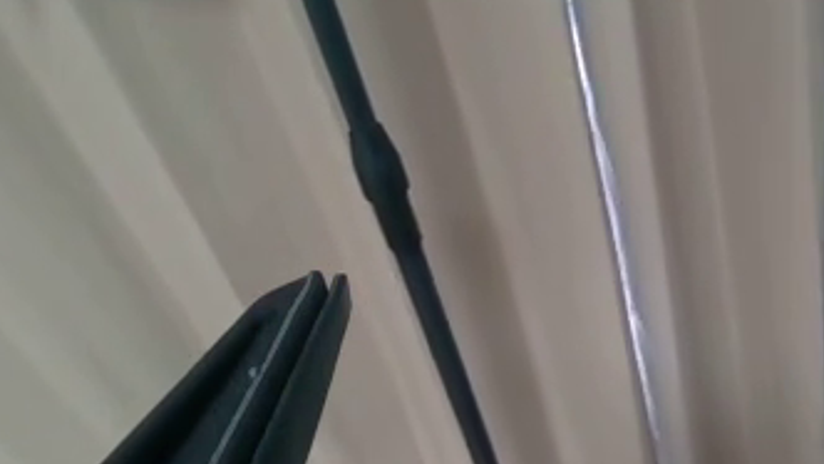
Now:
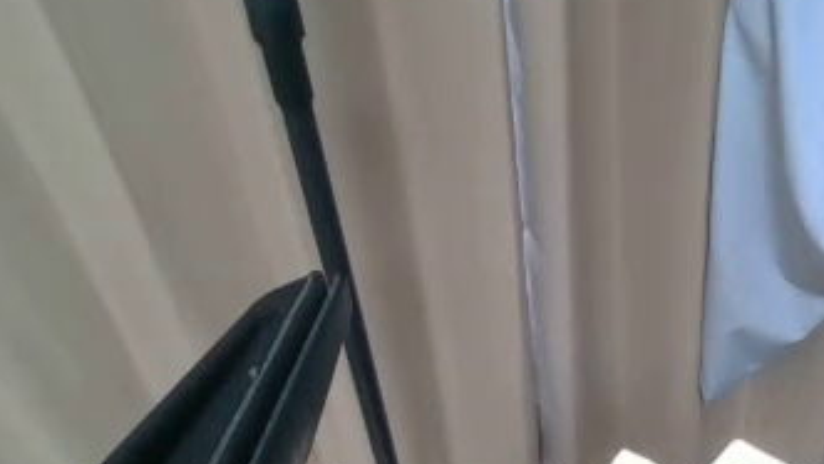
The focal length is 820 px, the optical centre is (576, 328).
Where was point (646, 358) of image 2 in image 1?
[767, 422]
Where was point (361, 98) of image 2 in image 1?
[466, 209]
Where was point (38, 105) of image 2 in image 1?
[182, 254]
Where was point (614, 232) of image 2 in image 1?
[723, 305]
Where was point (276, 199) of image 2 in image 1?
[396, 311]
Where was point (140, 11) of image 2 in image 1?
[263, 161]
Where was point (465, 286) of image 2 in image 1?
[580, 371]
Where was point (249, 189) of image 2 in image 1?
[371, 304]
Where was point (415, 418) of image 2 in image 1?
out of view
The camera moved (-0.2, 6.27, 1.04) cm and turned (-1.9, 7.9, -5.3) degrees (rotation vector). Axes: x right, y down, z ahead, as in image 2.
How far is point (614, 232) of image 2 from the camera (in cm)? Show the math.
Same point in image 1: (723, 305)
Lens distortion: small
With the camera's turn undone = (723, 305) rotated by (1.9, -7.9, 5.3) degrees = (611, 287)
Shift in y = 287 - 232 = 55 px
Pixels from centre = 287 - 328 = -41 px
Depth = (focal length × move down - pixels from centre × move ahead) / shift = (820 × 6.27 - (-41) × 1.04) / 55 = (5141.4 - (-42.64)) / 55 = 5184.04 / 55 = 94.3 cm
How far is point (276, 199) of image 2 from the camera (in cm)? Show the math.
Same point in image 1: (396, 311)
Lens distortion: small
With the camera's turn undone = (396, 311) rotated by (1.9, -7.9, 5.3) degrees = (277, 260)
Shift in y = 260 - 199 = 61 px
Pixels from centre = 260 - 328 = -68 px
Depth = (focal length × move down - pixels from centre × move ahead) / shift = (820 × 6.27 - (-68) × 1.04) / 61 = (5141.4 - (-70.72)) / 61 = 5212.12 / 61 = 85.4 cm
